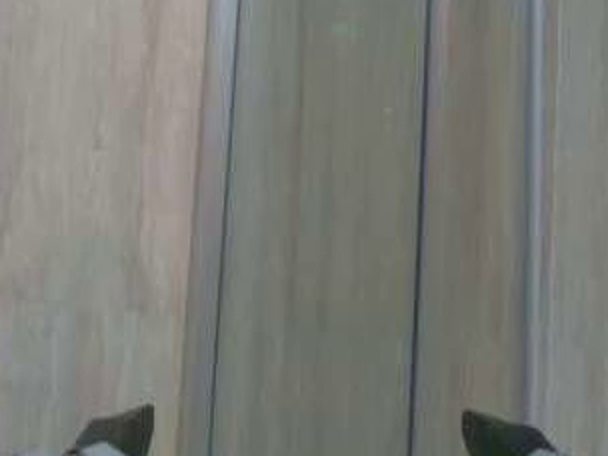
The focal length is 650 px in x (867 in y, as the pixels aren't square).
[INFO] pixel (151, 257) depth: 0.80 m
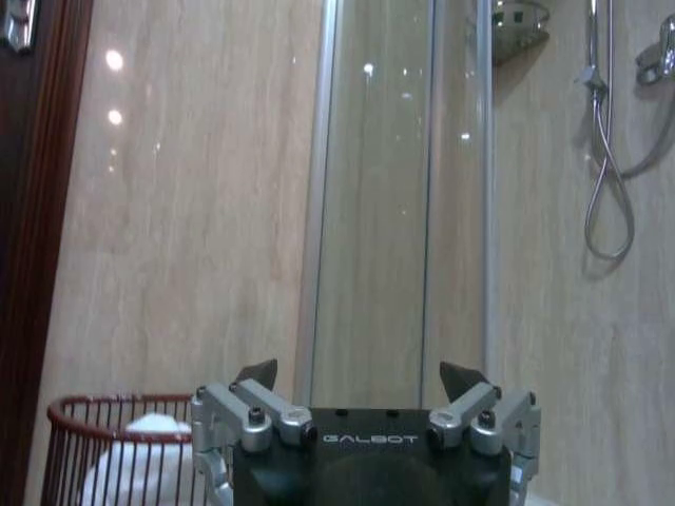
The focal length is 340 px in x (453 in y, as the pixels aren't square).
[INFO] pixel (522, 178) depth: 1.27 m
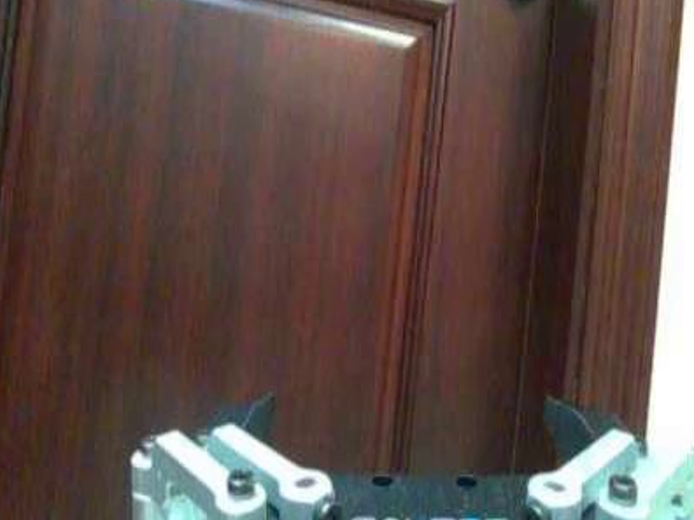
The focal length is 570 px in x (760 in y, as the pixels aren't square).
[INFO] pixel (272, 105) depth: 0.59 m
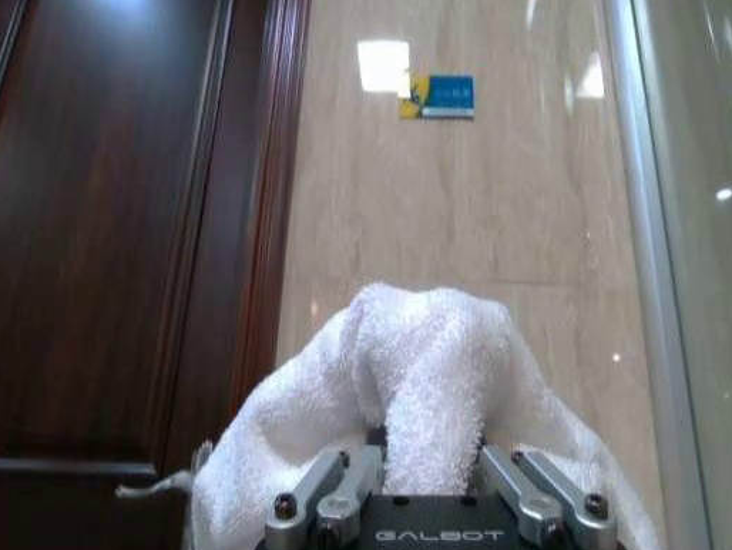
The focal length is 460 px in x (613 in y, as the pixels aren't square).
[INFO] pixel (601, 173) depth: 0.65 m
